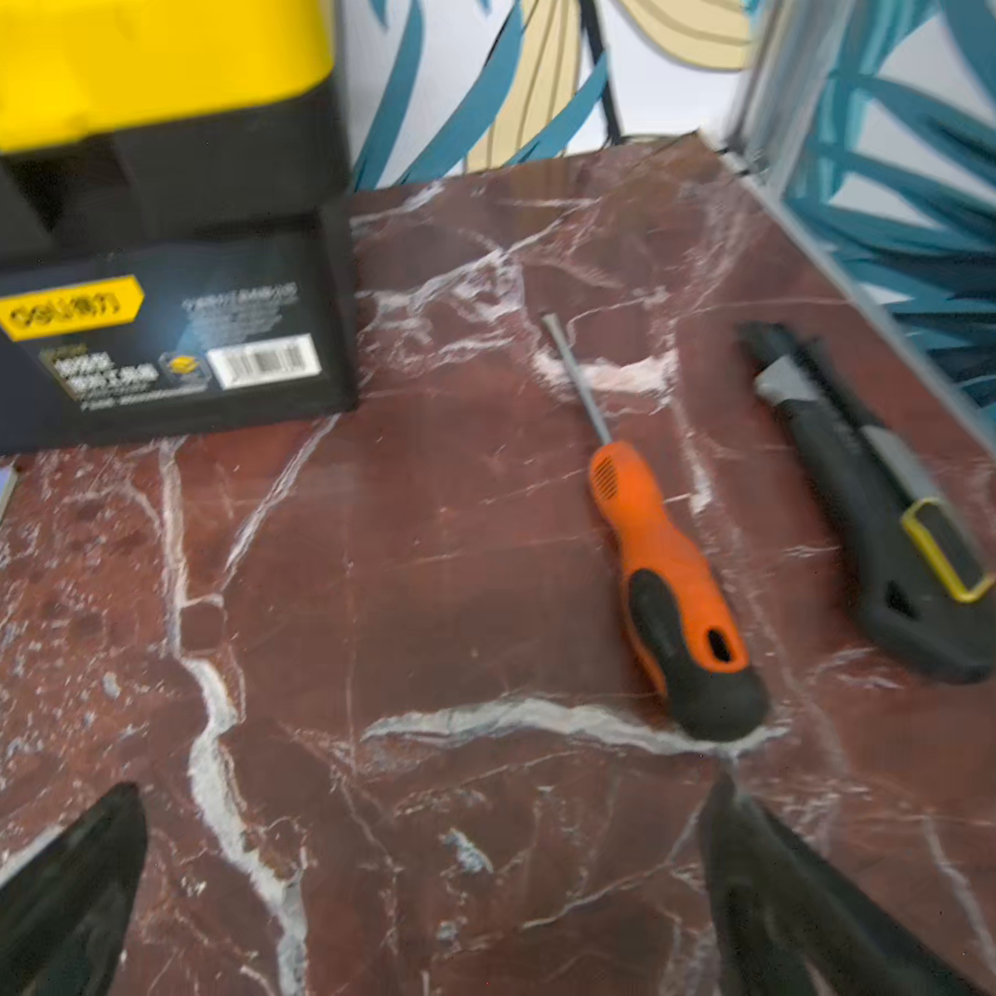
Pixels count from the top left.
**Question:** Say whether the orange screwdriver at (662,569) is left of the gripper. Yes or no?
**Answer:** No

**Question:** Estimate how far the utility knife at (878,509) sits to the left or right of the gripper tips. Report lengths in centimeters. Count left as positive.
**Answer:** -15.4

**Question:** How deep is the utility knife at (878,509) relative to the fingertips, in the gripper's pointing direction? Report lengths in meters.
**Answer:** 0.105

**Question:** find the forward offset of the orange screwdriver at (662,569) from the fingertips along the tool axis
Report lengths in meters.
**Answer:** 0.084

